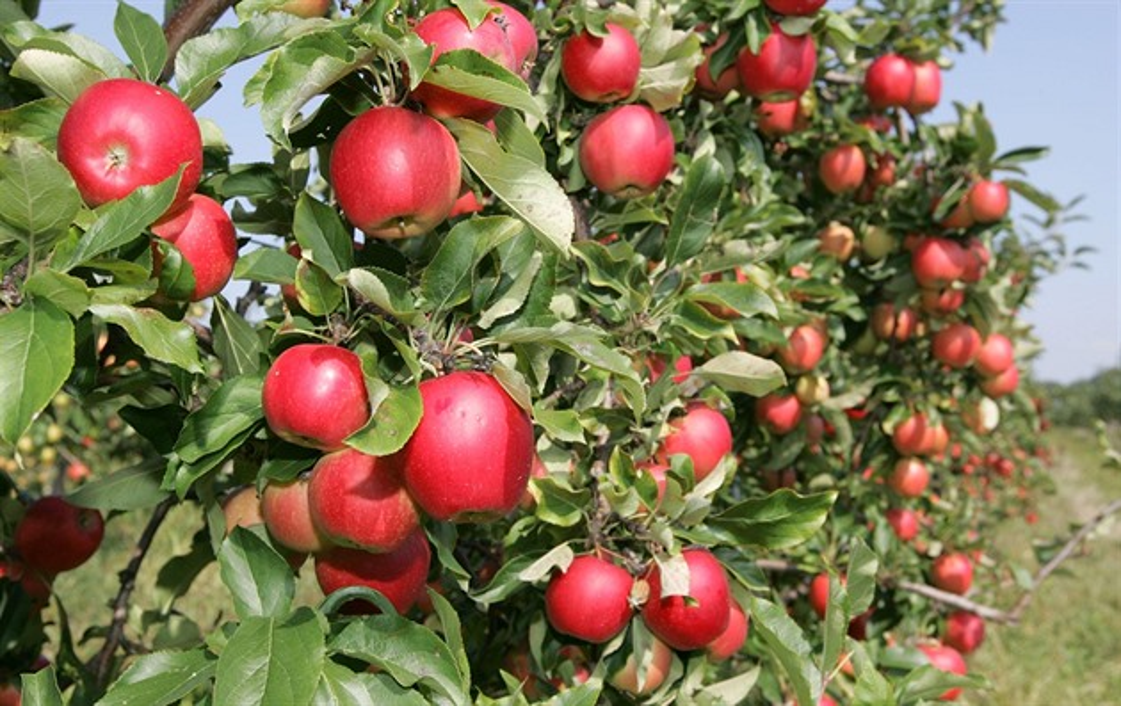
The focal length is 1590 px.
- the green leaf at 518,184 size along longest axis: 3 inches
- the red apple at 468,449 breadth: 3 inches
